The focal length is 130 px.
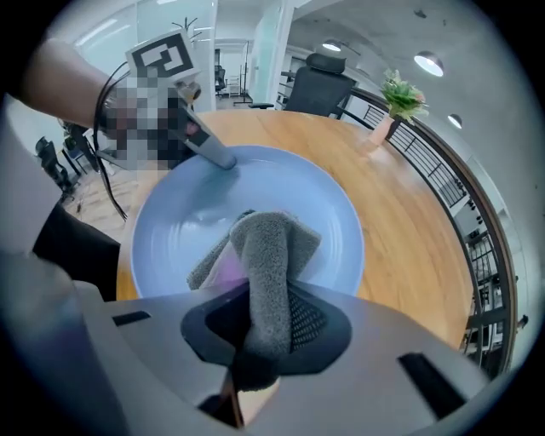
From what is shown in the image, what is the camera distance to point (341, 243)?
0.141 metres

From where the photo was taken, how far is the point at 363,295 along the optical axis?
126 mm

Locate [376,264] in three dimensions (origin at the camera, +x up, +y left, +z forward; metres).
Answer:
(-0.071, -0.150, 0.149)

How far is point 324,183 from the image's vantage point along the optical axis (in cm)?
17.6

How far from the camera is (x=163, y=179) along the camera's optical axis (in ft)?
0.417

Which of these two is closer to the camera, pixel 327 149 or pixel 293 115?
pixel 327 149

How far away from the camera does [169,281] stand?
4.00 inches

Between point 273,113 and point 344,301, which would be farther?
point 273,113

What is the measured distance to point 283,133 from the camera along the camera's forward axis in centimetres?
29.8

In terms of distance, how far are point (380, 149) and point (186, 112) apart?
62.8 cm

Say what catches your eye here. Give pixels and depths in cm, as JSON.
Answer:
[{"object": "plate", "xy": [280, 184], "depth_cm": 18.9}, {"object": "cloth", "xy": [267, 255], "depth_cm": 8.9}]

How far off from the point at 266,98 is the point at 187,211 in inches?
106.45

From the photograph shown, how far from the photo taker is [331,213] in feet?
0.533

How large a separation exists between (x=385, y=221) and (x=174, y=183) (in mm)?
343

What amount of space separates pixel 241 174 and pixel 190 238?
0.113 metres

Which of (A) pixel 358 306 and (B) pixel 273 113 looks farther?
(B) pixel 273 113

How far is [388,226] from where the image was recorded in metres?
0.188

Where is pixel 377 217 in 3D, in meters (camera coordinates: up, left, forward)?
(-0.004, -0.189, 0.194)
